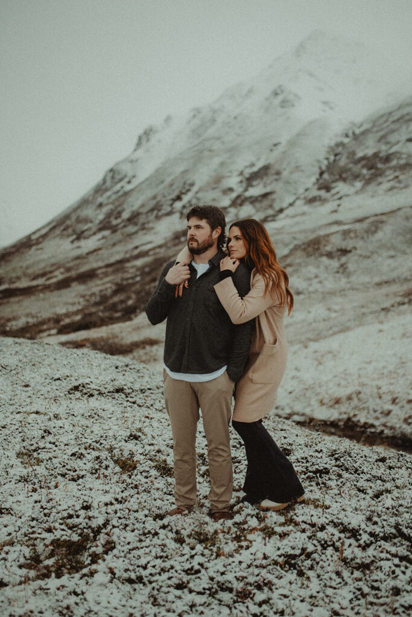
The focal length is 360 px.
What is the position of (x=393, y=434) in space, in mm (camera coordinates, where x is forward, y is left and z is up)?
(12250, -6328, -4242)

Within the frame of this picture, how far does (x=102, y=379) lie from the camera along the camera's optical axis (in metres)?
12.9

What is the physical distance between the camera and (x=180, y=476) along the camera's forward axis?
19.6 ft

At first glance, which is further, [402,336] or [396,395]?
[402,336]

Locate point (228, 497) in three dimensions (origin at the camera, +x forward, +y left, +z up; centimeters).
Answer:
(595, -38, -310)

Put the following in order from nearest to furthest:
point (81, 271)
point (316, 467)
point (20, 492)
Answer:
point (20, 492) < point (316, 467) < point (81, 271)

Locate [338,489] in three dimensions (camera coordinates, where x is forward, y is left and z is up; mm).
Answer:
(7098, -2594, -3543)

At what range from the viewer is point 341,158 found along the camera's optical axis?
77.1 meters

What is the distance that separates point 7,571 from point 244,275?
17.2ft

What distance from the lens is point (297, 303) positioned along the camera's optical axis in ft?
102

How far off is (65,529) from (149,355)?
19814 mm

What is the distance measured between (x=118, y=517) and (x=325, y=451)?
17.5 feet

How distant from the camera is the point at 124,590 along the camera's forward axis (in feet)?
15.5

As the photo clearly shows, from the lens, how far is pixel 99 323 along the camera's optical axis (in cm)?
3712

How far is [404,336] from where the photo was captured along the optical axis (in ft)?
63.9

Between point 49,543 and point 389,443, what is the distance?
1059cm

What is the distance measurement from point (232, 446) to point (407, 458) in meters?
4.46

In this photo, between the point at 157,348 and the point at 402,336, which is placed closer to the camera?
the point at 402,336

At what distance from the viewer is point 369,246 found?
1500 inches

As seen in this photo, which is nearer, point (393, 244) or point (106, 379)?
point (106, 379)

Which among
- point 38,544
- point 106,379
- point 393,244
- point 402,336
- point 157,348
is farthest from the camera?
point 393,244

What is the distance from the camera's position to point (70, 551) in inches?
209

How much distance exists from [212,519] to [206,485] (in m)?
1.26
